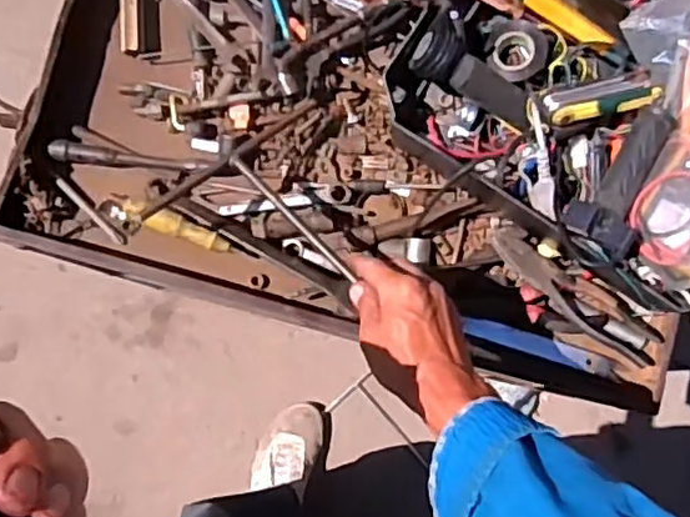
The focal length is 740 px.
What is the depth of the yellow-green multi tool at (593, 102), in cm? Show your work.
Edge pixels: (542, 114), (661, 87)
Physical size across the line of sight ≈ 11.4 cm
Apparent size = √((661 − 542)² + (114 − 87)²) = 122 px
Depth = focal length × physical size ÷ apparent size = 740 × 11.4 ÷ 122 = 69.1 cm
